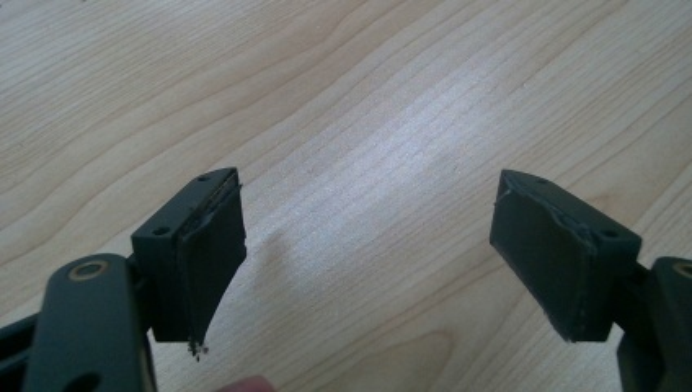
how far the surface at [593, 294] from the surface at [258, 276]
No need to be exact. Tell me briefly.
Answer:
The distance is about 4 inches.
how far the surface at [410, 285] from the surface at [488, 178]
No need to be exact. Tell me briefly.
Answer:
The distance is about 2 inches.
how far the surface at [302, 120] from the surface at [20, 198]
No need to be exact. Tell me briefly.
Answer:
The distance is about 4 inches.
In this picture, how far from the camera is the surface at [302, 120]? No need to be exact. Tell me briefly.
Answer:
It's 6 inches away.
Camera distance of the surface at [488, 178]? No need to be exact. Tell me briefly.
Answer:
Maybe 5 inches.
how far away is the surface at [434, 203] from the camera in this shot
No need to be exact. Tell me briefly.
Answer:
The depth is 5 inches.
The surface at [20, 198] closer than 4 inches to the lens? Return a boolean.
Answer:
False
